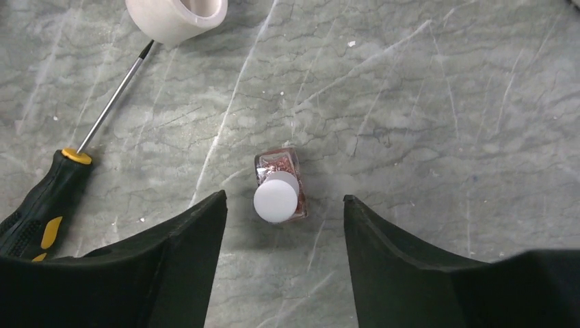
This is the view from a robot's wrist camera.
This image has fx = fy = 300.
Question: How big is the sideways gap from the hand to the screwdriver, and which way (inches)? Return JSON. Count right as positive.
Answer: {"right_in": -5.0}

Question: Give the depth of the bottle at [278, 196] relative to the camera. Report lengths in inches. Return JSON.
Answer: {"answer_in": 4.1}

